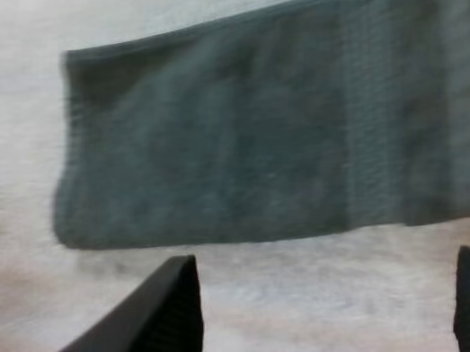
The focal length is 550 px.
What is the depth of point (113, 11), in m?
0.429
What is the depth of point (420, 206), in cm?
27.6
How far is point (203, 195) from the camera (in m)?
0.344
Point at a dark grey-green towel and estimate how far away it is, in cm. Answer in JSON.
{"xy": [324, 113], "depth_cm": 31.0}
